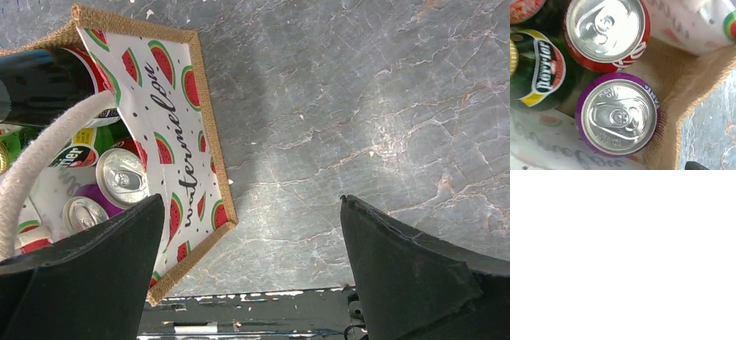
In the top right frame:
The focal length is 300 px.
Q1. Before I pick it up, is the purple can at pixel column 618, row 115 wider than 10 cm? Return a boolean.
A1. False

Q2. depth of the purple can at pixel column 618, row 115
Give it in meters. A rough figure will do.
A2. Roughly 0.21 m from the viewpoint.

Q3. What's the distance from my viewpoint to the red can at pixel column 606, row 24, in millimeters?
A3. Around 203 mm.

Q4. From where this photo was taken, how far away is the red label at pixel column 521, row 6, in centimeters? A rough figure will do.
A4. The camera is 19 cm from the red label at pixel column 521, row 6.

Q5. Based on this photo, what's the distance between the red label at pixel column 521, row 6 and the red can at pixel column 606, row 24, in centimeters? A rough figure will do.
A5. Roughly 6 cm.

